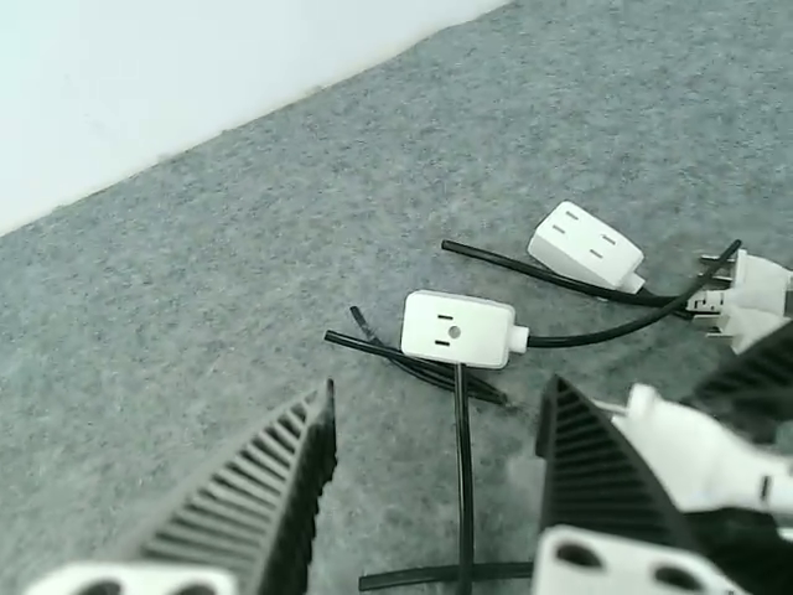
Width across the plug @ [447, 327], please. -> It measures about 30 mm.
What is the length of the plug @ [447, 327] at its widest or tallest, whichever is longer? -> I make the plug @ [447, 327] about 56 mm.
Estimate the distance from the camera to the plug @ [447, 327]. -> Close to 254 mm.
